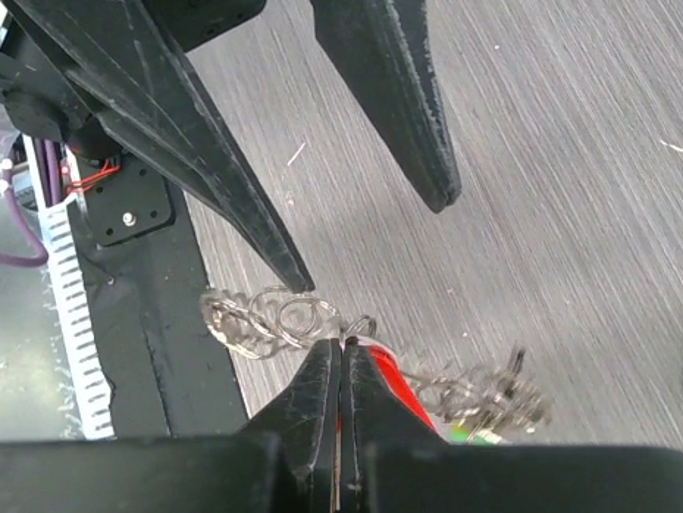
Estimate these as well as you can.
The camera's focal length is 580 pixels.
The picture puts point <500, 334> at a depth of 40.9cm.
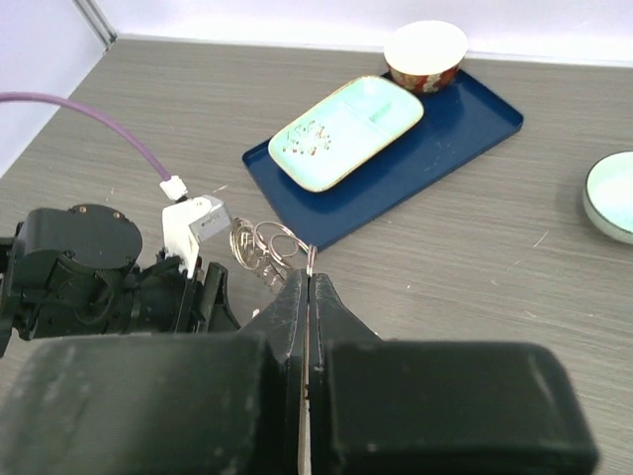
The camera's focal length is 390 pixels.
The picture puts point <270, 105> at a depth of 63.9cm.
